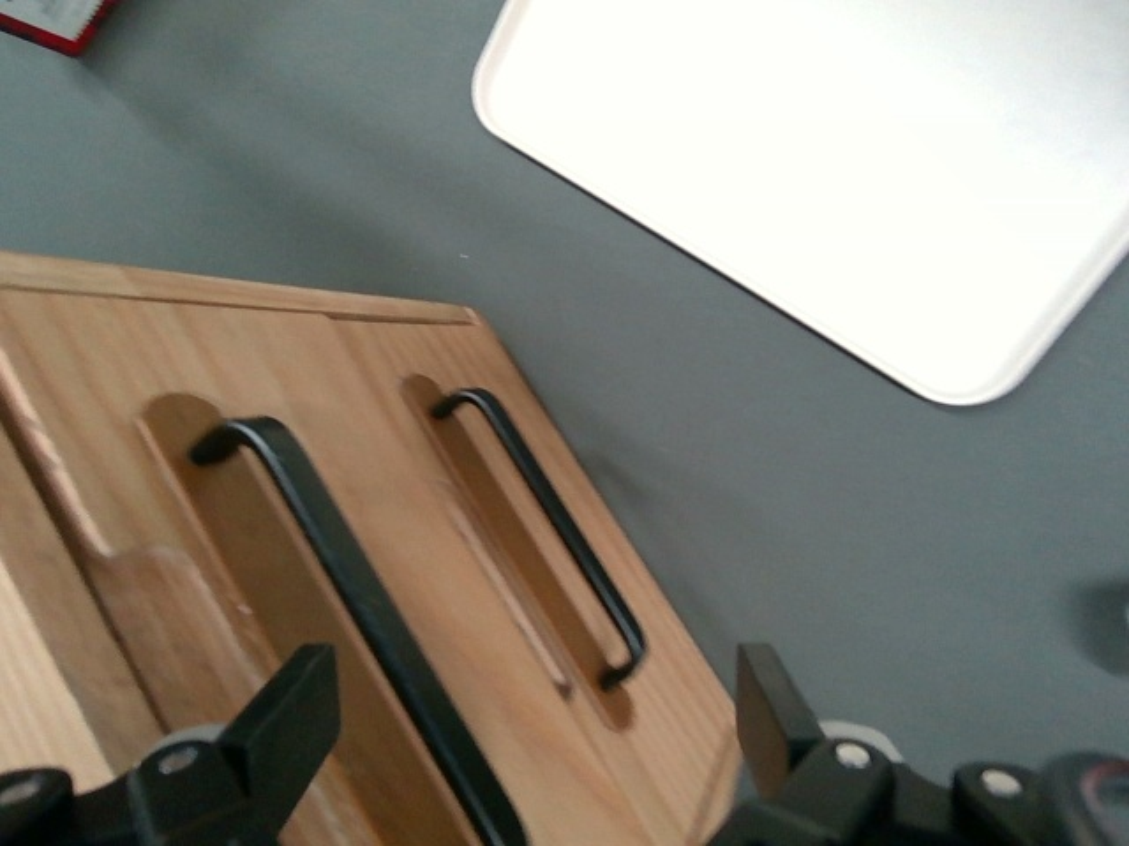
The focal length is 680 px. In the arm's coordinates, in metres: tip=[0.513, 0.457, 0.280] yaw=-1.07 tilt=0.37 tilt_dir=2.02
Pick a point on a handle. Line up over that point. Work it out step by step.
Handle: pixel (480, 397)
Going straight down, the gripper lands at: (732, 454)
Offset right in the image ≈ -0.106 m
Offset up in the image ≈ 0.046 m
Image right, in the arm's axes = (cos(yaw), sin(yaw)) = (cos(-1.07), sin(-1.07)) = (0.480, -0.877)
Image up, in the arm's axes = (-sin(yaw), cos(yaw)) = (0.877, 0.480)
Move = offset right · image right + offset up · image up = -0.106 · (0.480, -0.877) + 0.046 · (0.877, 0.480) = (-0.011, 0.115) m
Goal = tip + move = (0.513, 0.457) + (-0.011, 0.115) = (0.502, 0.572) m
Distance to move = √((-0.011)² + 0.115²) = 0.116 m
Lined up before the move (within 0.02 m)? 0.116 ≥ 0.02, so no
